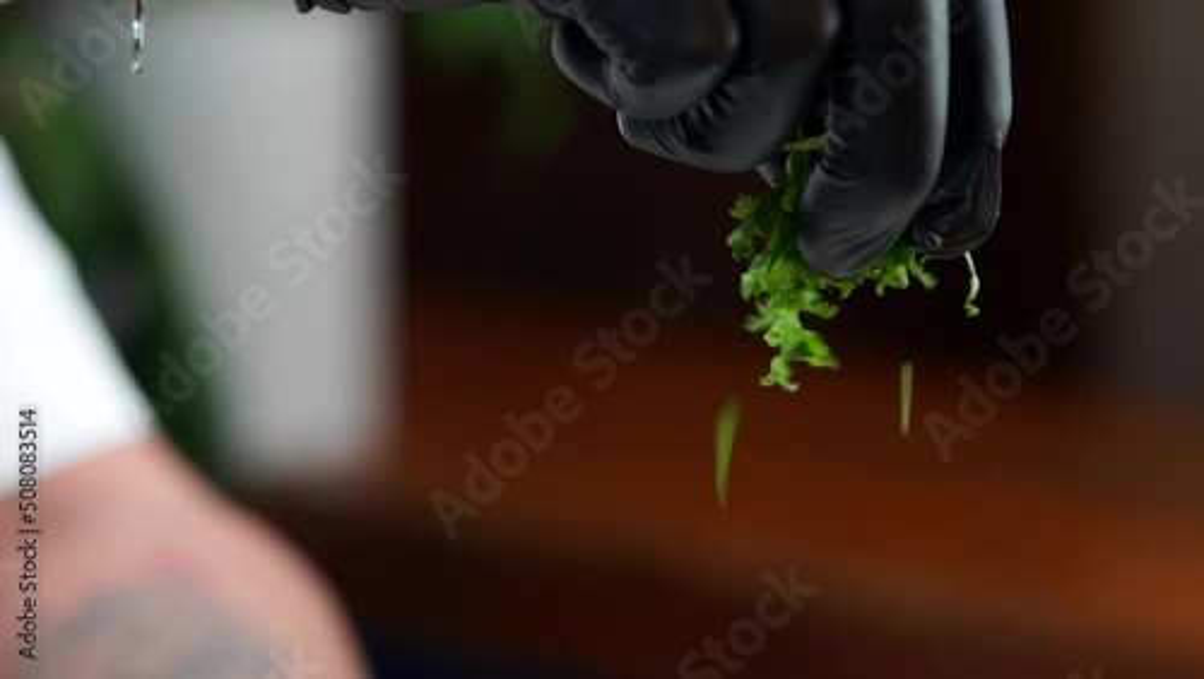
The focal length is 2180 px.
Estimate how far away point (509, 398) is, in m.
0.558
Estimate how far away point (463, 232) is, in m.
0.569
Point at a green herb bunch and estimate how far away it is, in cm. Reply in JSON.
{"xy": [798, 280], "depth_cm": 30.3}
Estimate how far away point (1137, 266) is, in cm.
52.8
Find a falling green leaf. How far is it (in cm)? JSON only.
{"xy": [726, 446], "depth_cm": 40.3}
